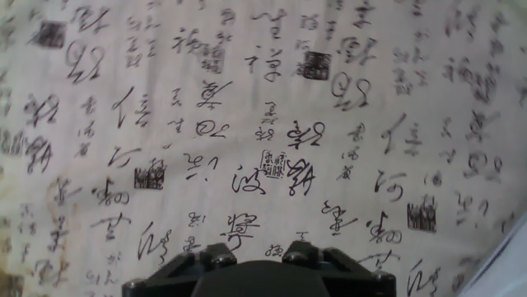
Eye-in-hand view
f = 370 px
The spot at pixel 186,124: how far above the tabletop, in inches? It's 0.0 in up.
